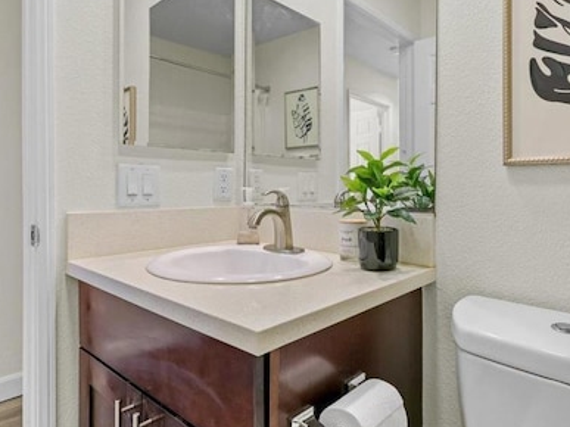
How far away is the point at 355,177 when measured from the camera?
3.38 feet

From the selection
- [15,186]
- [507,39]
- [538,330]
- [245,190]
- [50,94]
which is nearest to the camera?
[538,330]

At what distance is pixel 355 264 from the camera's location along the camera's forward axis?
1.07m

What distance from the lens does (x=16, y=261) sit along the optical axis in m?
2.34

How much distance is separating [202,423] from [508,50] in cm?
95

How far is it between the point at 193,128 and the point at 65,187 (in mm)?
416

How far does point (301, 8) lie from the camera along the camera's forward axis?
1357 millimetres

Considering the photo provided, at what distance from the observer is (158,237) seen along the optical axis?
54.1 inches

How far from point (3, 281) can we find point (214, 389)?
79.0 inches

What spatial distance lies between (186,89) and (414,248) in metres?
0.92

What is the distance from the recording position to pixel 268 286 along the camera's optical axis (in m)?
0.90

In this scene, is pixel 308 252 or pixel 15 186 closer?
pixel 308 252

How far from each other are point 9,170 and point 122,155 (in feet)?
4.25

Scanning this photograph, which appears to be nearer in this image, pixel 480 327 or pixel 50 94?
pixel 480 327

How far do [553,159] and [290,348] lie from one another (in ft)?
2.06

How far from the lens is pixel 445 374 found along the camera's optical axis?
38.7 inches

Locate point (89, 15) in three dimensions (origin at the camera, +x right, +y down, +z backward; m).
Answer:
(-0.54, -0.56, -1.23)

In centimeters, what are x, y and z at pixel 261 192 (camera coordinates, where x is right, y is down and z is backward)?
(-7, -8, -152)

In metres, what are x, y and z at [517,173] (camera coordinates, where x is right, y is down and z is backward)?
(0.51, -0.09, -0.83)

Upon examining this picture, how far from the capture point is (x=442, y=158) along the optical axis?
3.13 feet

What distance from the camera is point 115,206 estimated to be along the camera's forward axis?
1.31 metres

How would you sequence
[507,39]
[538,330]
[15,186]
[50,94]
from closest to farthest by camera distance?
[538,330] → [507,39] → [50,94] → [15,186]

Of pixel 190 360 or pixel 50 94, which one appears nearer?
pixel 190 360
